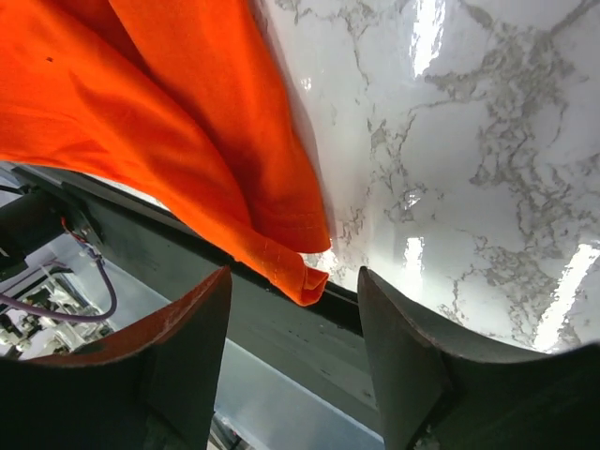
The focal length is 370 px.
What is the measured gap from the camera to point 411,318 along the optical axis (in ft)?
0.304

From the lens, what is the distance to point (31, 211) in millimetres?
427

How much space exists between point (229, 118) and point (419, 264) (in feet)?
0.325

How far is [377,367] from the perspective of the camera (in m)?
0.117

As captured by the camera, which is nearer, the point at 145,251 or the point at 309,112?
the point at 309,112

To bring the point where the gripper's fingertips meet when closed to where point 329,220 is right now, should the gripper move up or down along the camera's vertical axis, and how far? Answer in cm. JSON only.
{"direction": "up", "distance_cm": 2.3}

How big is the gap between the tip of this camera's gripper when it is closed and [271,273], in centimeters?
1.3

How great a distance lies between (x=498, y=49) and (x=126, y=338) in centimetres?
11.2

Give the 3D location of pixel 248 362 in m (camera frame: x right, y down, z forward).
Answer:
(-0.050, 0.138, 0.371)

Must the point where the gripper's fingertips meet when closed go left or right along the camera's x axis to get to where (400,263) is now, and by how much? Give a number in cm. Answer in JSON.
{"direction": "right", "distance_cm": 4.6}

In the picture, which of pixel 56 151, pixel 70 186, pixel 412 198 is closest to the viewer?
pixel 412 198

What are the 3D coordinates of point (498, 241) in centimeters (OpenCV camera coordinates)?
(6.7, 0.5, 12.2)

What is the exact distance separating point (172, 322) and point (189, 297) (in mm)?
23

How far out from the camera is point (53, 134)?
0.228 m

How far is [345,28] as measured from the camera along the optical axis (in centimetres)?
11.0

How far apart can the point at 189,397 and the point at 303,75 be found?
0.355ft

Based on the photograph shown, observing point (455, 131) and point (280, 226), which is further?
point (280, 226)

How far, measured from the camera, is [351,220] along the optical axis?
16.1cm

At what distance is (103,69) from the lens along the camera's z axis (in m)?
0.153

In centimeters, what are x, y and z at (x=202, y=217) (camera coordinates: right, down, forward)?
(-4.2, -0.4, 16.0)

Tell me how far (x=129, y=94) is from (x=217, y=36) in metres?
0.050

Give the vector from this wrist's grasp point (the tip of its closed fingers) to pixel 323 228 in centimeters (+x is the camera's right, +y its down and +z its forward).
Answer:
(1.3, -2.0, 1.5)

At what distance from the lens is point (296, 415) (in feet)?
1.259

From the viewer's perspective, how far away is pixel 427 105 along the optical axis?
4.30 inches

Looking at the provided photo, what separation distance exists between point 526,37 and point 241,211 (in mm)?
117

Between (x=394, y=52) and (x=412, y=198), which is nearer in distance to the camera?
(x=394, y=52)

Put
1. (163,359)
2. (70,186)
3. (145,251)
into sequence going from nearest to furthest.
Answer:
(163,359), (145,251), (70,186)
